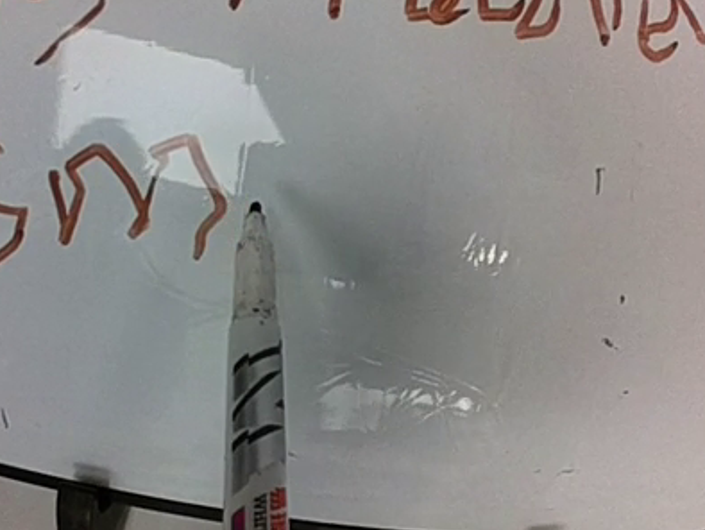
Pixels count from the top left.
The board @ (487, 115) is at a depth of 0.146 metres.
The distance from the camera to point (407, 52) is 0.140 metres.
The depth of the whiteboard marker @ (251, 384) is 0.100 metres.
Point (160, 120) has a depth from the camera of 0.144 metres.
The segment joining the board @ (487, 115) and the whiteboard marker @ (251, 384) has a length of 0.088 metres.
